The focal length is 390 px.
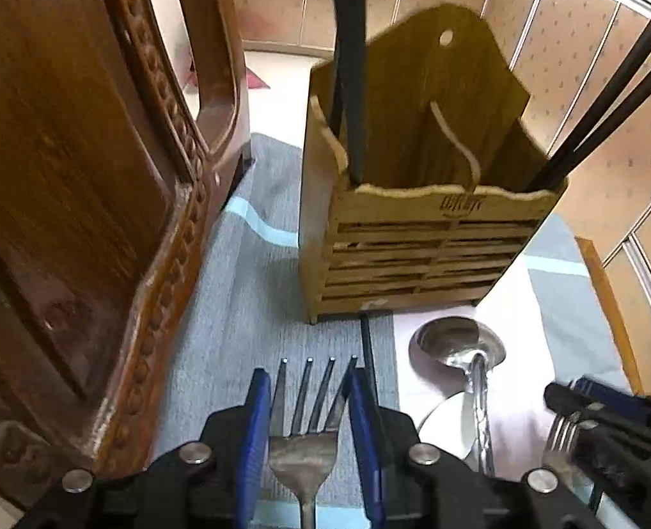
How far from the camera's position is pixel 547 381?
10.45 inches

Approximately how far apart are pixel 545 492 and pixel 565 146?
18.3cm

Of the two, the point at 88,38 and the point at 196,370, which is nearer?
the point at 88,38

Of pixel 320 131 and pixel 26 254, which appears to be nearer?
pixel 26 254

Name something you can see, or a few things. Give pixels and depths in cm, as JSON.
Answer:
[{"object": "carved chair", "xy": [7, 161], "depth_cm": 7.3}, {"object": "fork", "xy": [304, 468], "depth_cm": 12.3}, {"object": "wooden caddy", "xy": [428, 251], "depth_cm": 22.5}, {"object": "grey cloth", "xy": [217, 385], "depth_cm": 23.8}, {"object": "white spoon", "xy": [446, 434], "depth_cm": 22.8}, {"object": "ladle", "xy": [461, 343], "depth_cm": 26.3}]

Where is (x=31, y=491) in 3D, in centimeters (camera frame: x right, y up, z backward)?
(-8.5, -6.5, -7.6)

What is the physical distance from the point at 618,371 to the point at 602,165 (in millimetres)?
718

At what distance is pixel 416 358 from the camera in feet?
0.876

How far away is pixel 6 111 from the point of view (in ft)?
0.228

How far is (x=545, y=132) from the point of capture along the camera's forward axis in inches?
39.51

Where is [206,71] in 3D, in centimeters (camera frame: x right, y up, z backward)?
(-8.1, 13.4, -24.1)

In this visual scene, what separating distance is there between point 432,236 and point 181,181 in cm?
13.7

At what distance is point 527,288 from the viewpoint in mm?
319

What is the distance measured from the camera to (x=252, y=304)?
27.8 cm

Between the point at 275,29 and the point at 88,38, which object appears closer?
the point at 88,38

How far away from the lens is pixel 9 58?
0.065m

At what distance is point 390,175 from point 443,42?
0.093 m

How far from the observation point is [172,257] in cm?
17.7
